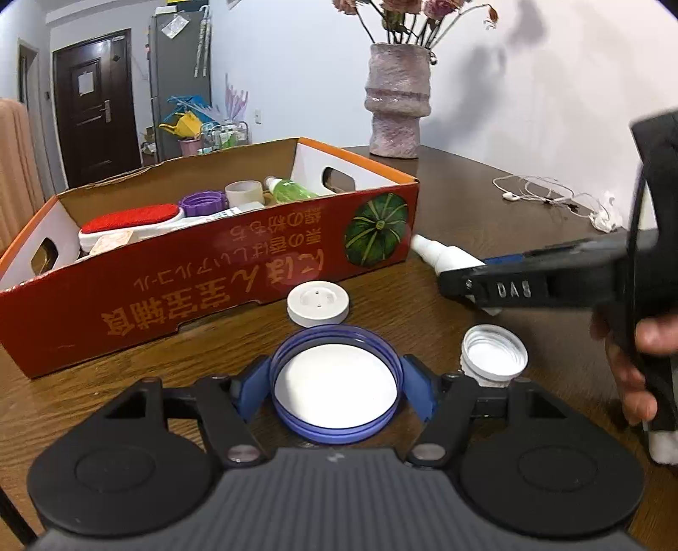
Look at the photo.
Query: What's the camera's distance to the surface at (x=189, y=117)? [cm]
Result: 208.9 centimeters.
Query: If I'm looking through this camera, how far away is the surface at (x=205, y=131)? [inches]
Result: 75.2 inches.
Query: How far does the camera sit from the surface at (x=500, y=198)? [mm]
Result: 439 millimeters.
